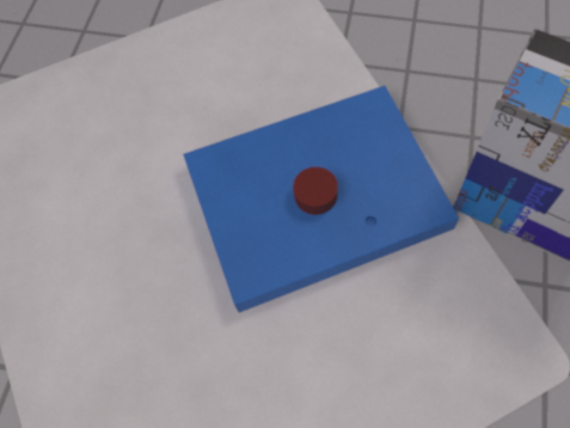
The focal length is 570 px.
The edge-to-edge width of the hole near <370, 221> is 8 mm.
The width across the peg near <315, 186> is 28 mm.
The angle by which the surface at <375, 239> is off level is 0°.
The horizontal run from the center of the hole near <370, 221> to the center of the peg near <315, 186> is 40 mm.
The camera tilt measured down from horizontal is 64°.
